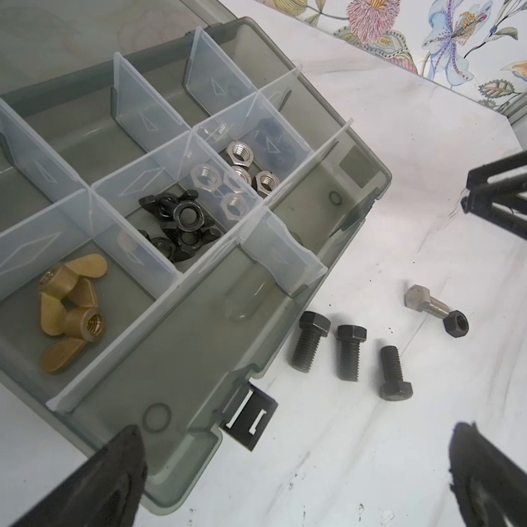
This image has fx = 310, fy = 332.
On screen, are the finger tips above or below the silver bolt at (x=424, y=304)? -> Below
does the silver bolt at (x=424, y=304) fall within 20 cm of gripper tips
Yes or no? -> No
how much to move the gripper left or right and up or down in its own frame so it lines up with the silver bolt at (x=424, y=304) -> Right: 13 cm, down: 9 cm
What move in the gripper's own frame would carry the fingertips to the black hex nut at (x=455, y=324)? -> Right: 17 cm, down: 11 cm, forward: 21 cm
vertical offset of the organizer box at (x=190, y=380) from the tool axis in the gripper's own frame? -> Down: 6 cm
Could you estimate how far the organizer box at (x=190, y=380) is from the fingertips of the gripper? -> Around 13 cm
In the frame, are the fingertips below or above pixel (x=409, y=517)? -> Above
